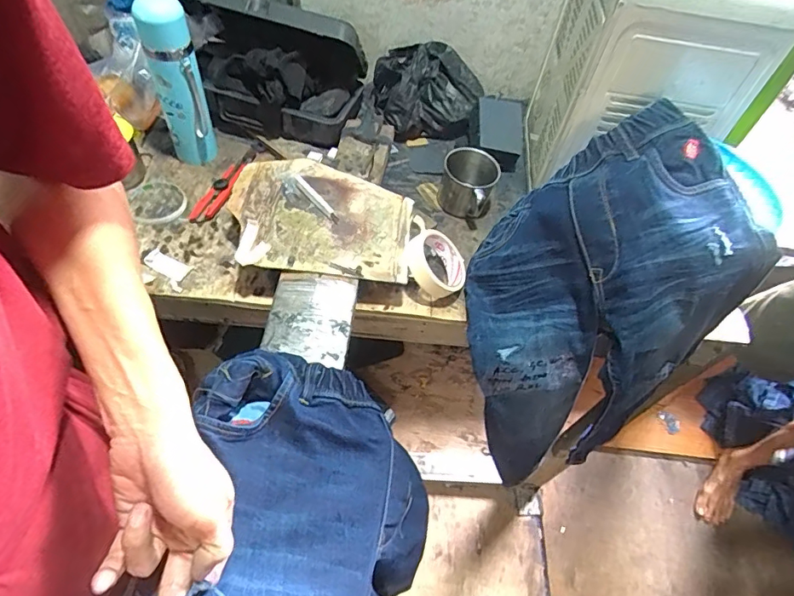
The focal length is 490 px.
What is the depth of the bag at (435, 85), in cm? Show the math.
Edge pixels: (372, 91), (484, 91)
Actual span ≈ 19.6 cm
Span in pixels = 484 - 372 = 112 px
Depth = focal length · actual span / span in pixels = 490 · 19.6 / 112 = 85.8 cm
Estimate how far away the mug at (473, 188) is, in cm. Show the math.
Edge pixels: (478, 148), (456, 217)
Actual span ≈ 11.2 cm
Span in pixels = √((478 - 456)² + (217 - 148)²) = 72 px
Depth = focal length · actual span / span in pixels = 490 · 11.2 / 72 = 76.2 cm
